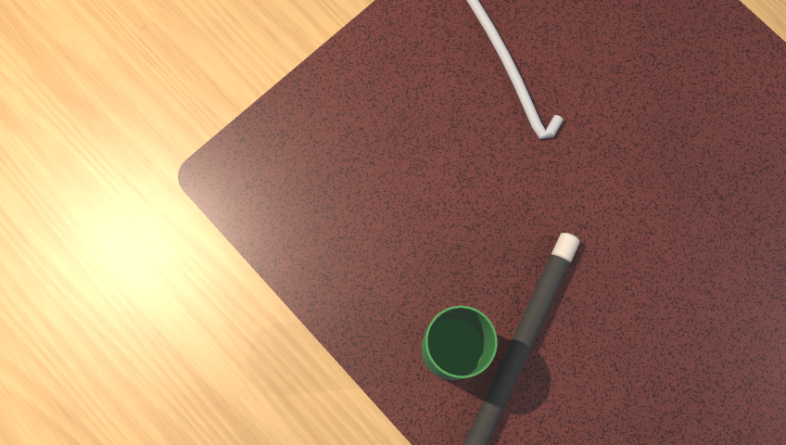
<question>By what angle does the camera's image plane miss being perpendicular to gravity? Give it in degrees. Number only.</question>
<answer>12</answer>
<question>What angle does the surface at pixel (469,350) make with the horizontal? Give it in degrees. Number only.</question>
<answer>0</answer>
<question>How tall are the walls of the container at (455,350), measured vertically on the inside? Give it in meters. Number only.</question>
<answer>0.045</answer>
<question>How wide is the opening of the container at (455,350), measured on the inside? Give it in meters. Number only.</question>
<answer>0.030</answer>
